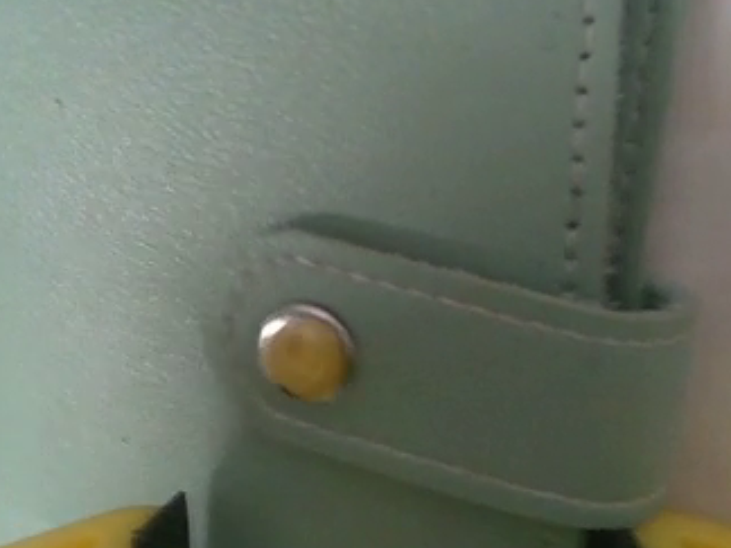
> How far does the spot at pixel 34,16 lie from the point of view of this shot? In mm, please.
It's about 88 millimetres away.
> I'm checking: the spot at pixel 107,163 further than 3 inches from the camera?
Yes.
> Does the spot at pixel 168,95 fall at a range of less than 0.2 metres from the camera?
Yes.
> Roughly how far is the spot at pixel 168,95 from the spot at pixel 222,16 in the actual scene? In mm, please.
About 10 millimetres apart.
